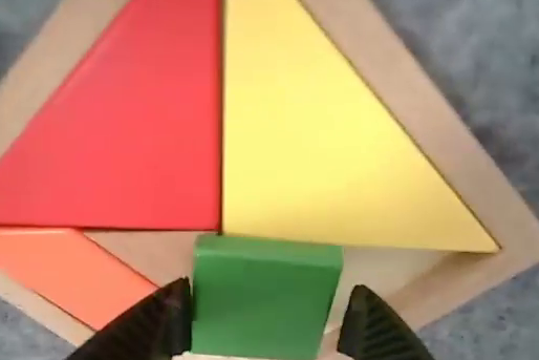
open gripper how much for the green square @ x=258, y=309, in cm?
3.6 centimeters
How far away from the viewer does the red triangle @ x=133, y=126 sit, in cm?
11.0 centimeters
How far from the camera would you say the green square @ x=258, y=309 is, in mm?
126 millimeters
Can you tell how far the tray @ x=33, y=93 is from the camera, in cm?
10.9 centimeters
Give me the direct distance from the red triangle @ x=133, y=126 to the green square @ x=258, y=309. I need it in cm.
5.7 centimeters
